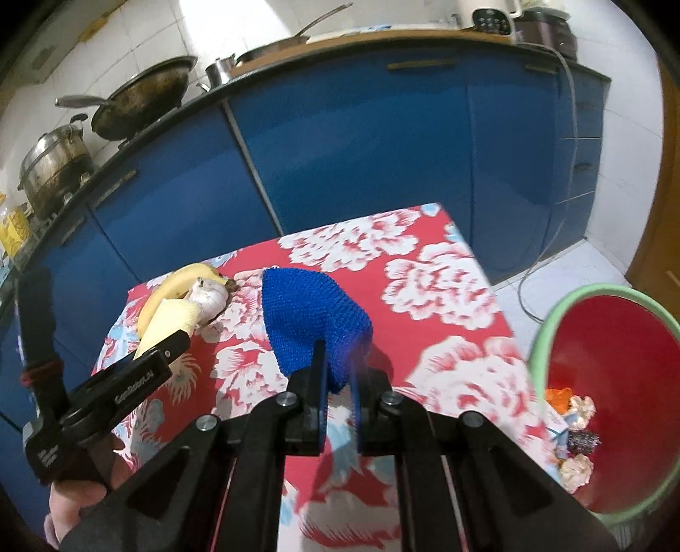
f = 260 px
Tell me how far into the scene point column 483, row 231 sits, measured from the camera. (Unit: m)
Close to 0.641 metres.

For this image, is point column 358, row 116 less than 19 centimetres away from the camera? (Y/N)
N.

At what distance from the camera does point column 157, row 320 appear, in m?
I'd say 0.203 metres.

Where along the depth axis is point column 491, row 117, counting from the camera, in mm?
Around 432 millimetres.

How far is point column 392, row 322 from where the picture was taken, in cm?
Point column 392, row 322 sits about 20.9 centimetres away.

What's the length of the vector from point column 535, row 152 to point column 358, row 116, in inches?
Just about 20.4 inches.

